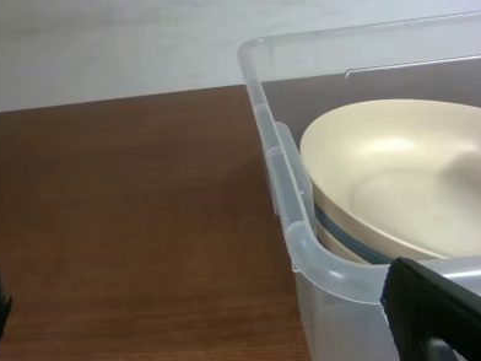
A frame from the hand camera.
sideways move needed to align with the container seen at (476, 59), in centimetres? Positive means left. -25.5
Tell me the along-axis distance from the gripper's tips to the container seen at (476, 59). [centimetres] 29.0
